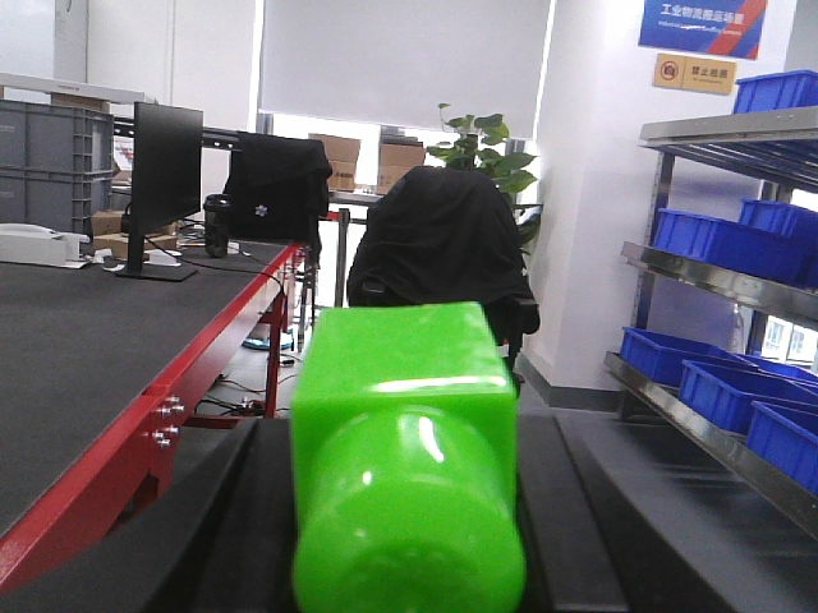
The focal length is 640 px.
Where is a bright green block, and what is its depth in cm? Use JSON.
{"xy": [403, 434], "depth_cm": 8.4}
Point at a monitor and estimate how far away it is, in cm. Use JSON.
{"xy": [166, 180], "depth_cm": 165.2}
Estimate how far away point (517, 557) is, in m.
0.08
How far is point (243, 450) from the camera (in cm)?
10.4
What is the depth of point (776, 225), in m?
2.54
